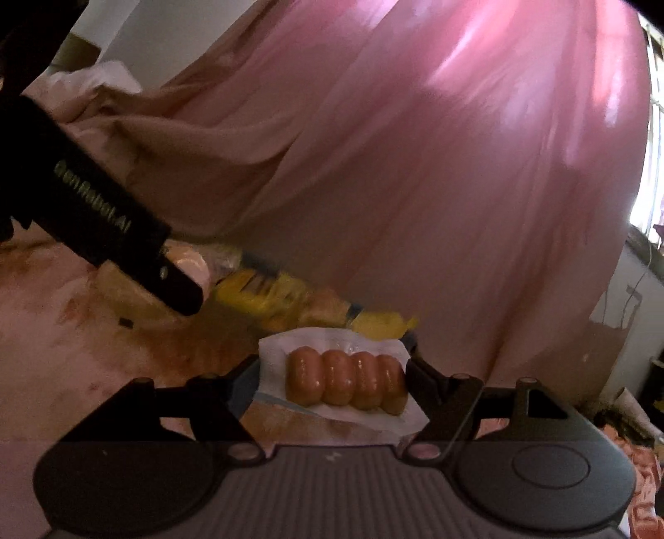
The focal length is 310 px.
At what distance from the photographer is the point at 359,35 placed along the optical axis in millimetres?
509

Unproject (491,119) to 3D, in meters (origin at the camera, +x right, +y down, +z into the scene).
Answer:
(0.306, -0.330, 0.477)

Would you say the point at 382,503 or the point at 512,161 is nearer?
the point at 382,503

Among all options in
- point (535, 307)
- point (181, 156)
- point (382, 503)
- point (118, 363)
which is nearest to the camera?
point (382, 503)

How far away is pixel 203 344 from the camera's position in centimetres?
30.0

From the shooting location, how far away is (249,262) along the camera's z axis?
0.503 meters

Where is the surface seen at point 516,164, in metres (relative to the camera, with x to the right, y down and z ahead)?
(0.354, -0.241, 0.487)

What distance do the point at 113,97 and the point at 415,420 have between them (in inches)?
26.73

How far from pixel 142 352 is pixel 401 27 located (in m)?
0.688

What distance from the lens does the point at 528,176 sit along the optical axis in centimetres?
49.3

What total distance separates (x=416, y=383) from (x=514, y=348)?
1.833 ft

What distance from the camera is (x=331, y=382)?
12.4cm

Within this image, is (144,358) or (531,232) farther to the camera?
(531,232)

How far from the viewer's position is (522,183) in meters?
0.497

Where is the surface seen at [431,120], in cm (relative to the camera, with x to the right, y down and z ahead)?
(19.8, -34.4, 54.3)

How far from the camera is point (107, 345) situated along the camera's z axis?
0.255 m

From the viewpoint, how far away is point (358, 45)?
0.510 metres

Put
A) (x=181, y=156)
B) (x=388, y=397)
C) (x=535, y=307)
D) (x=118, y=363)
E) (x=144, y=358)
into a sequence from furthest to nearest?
(x=535, y=307)
(x=181, y=156)
(x=144, y=358)
(x=118, y=363)
(x=388, y=397)

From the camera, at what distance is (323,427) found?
282mm

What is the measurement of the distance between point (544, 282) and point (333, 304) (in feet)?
1.623

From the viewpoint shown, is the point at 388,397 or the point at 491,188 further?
the point at 491,188

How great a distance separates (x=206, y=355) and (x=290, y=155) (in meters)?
0.346

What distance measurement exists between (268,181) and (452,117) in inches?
15.23
